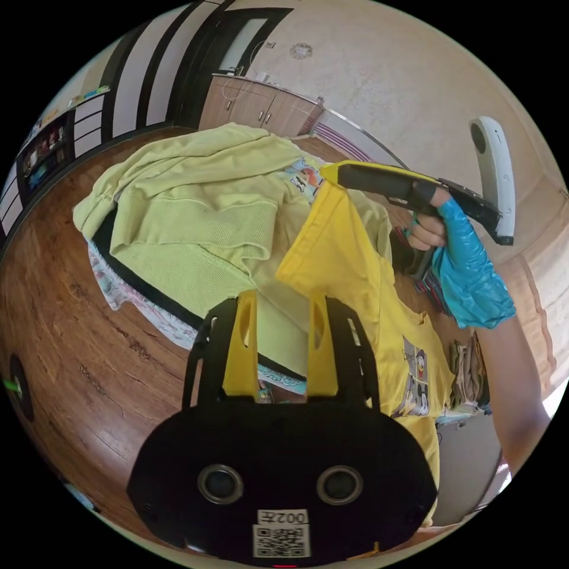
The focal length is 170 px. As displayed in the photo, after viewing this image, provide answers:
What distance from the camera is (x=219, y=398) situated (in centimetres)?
5.5

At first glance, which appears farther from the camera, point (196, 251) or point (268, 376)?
point (268, 376)

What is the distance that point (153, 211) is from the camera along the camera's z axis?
0.197 meters

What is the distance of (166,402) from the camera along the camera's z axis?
1.813ft

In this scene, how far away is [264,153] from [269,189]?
8.31 inches

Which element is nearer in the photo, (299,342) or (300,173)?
(299,342)

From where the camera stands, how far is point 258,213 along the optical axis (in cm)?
21.7

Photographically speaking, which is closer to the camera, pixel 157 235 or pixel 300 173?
pixel 157 235

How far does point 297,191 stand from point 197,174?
0.240m

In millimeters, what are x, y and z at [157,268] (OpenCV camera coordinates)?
(-192, -31, 203)

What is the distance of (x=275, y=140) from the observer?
477mm

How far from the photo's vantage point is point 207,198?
9.53 inches

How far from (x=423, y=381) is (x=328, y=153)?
70.08 inches

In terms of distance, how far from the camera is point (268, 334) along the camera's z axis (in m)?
0.238

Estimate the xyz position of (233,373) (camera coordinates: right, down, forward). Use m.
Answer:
(-0.024, 0.037, 0.066)

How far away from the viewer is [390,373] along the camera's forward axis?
11.03 inches

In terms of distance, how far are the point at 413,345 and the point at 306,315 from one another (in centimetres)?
40.9
